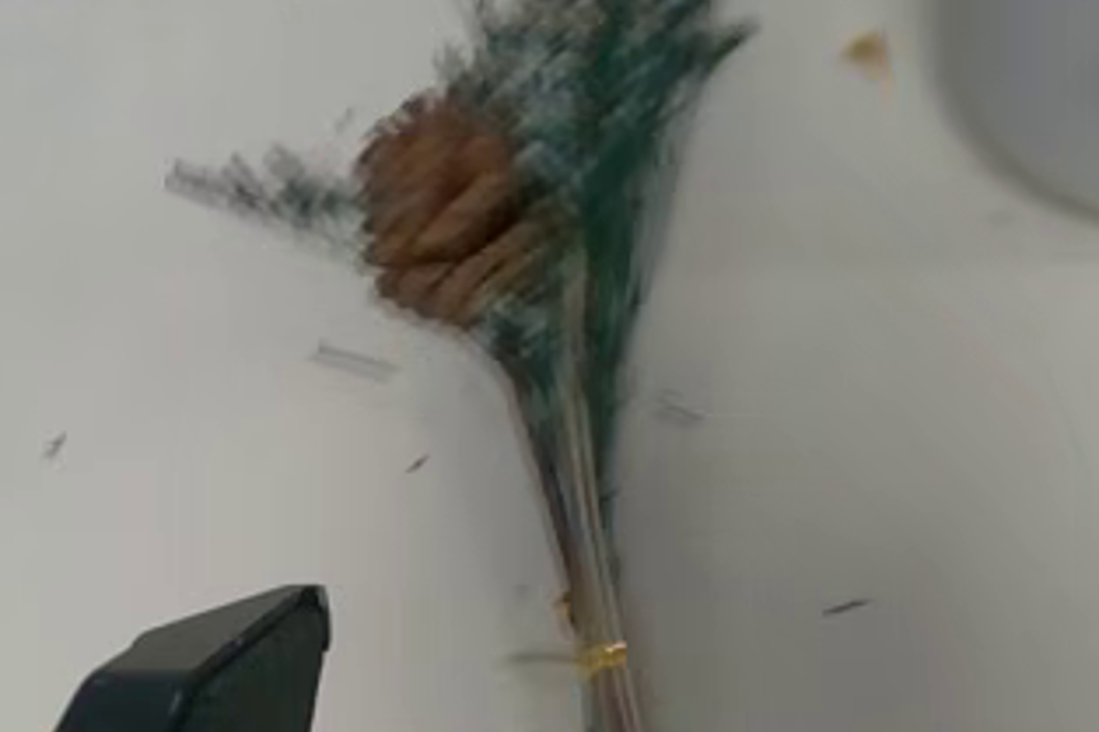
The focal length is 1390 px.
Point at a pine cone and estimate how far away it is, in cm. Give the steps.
Location: (453, 222)
Edge pixels: (373, 240), (518, 179)
Size in the image = √((518 − 373)² + (240 − 179)²) = 157 px
True size ≈ 2.6 cm
Depth = focal length × true size ÷ size in the image = 1390 × 2.6 ÷ 157 = 23.0 cm
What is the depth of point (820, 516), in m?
0.221
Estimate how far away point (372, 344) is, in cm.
25.0
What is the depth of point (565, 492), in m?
0.219
